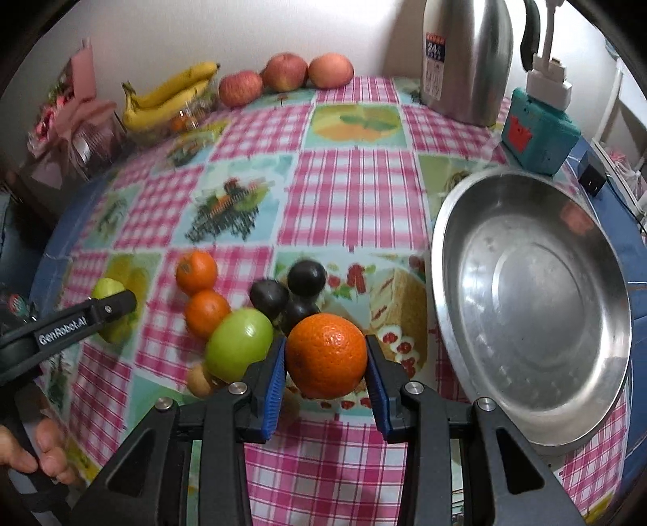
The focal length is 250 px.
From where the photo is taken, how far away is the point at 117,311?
13.5cm

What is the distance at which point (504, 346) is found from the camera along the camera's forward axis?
134 mm

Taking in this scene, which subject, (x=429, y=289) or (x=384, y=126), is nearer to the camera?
(x=429, y=289)

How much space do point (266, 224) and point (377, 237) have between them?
93 mm

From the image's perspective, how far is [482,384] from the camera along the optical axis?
0.399 feet

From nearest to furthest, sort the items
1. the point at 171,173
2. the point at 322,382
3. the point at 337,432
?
1. the point at 322,382
2. the point at 337,432
3. the point at 171,173

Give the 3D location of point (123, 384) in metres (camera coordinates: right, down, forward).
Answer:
(-0.183, 0.097, 0.157)

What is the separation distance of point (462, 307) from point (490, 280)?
0.04 metres

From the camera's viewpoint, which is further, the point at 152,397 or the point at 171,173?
the point at 171,173

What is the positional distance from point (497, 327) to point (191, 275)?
22.1 centimetres

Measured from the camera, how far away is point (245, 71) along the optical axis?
0.29m

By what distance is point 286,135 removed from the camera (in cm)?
25.6

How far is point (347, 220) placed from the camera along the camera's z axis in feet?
0.64

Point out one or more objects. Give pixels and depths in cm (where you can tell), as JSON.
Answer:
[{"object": "steel bowl", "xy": [453, 227], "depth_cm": 15.0}, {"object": "steel flask", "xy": [465, 61]}, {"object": "small brownish fruit", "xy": [199, 380], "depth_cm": 13.4}, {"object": "teal box", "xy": [540, 134]}]

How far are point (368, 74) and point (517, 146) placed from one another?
0.28m

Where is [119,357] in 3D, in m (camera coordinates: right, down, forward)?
(-0.195, 0.075, 0.171)

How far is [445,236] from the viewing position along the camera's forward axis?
141 millimetres

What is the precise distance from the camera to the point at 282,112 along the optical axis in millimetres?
287
